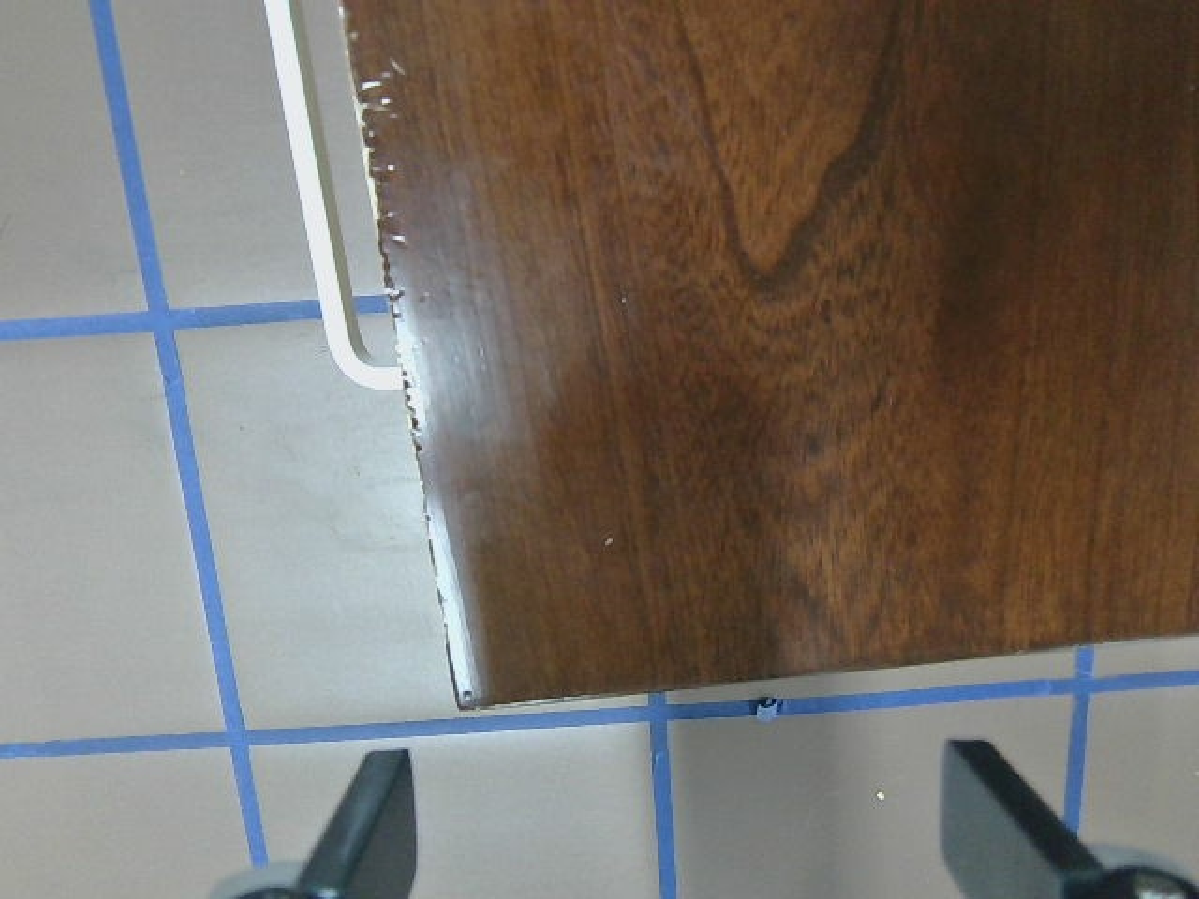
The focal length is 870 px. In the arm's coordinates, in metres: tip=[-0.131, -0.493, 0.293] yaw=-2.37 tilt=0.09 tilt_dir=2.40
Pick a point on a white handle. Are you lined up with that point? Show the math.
White handle: pixel (364, 369)
Spot straight below the gripper: (647, 590)
Gap right in the image ≈ -0.090 m
Gap up in the image ≈ 0.061 m
Image right, in the arm's axes = (cos(yaw), sin(yaw)) = (cos(-2.37), sin(-2.37)) = (-0.717, -0.697)
Image up, in the arm's axes = (-sin(yaw), cos(yaw)) = (0.697, -0.717)
Move = gap right × image right + gap up × image up = -0.090 × (-0.717, -0.697) + 0.061 × (0.697, -0.717) = (0.107, 0.019) m
New position = tip + move = (-0.131, -0.493) + (0.107, 0.019) = (-0.024, -0.474) m
Length of the move = √(0.107² + 0.019²) = 0.109 m
Lined up (within 0.02 m)? 0.109 ≥ 0.02, so no
